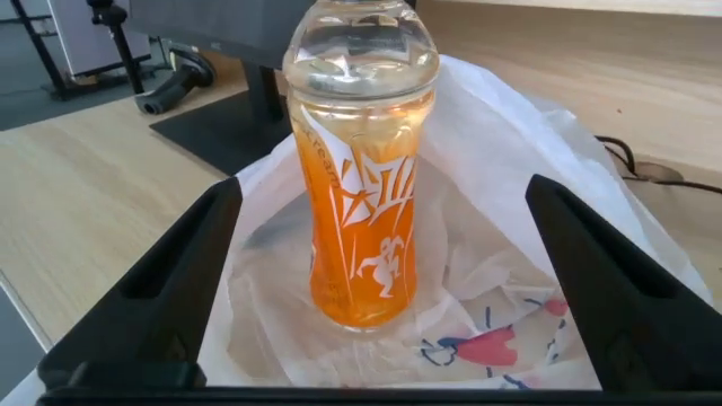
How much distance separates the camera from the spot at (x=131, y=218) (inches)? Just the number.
13.4
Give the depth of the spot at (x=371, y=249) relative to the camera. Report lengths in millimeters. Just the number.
182
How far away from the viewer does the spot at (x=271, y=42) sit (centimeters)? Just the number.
31.9
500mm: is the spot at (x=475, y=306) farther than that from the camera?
Nope
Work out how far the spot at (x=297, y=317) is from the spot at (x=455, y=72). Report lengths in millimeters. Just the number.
169
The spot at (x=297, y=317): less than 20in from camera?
Yep
